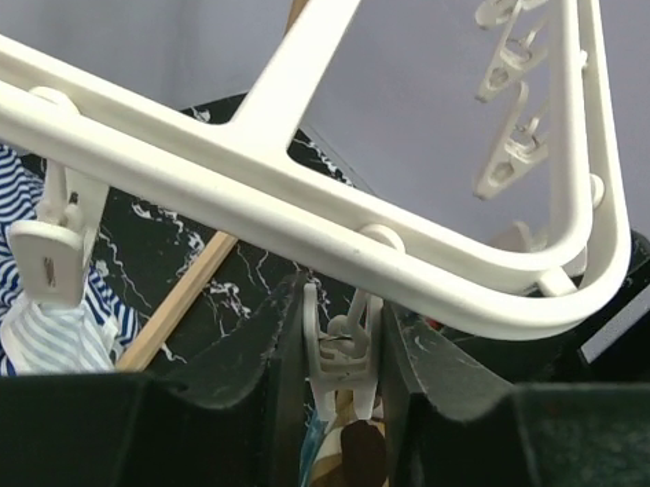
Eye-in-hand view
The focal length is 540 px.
Along the camera's viewing axis, pixel 553,275 is 12cm out.
The distance from the camera to pixel 30,323 comes out to 42cm.
Measured from the camera, pixel 234,341 is 10cm away.
